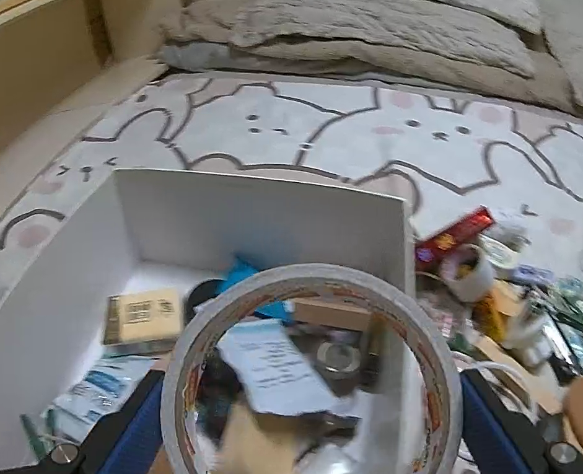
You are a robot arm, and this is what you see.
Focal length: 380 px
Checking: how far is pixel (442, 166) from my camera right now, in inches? 20.1 inches
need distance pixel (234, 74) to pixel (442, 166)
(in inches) 20.2 inches
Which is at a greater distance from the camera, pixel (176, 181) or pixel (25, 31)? Pixel (25, 31)
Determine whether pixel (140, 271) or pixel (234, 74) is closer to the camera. Pixel (140, 271)
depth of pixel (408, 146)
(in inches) 21.7 inches
